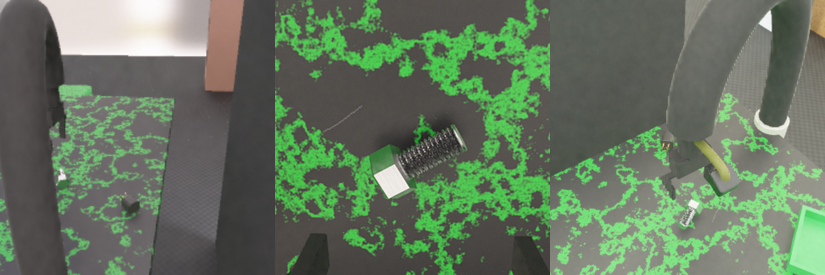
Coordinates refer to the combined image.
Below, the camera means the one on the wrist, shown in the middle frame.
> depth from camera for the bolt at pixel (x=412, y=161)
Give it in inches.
The depth is 8.8in.
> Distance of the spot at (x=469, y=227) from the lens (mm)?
I'd say 264mm.
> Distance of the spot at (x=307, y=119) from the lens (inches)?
It's roughly 9.6in from the lens.
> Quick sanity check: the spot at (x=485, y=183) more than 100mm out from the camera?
yes
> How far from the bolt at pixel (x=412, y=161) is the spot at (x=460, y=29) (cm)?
Best guess: 8.8cm.
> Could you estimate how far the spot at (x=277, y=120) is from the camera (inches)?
9.7in.
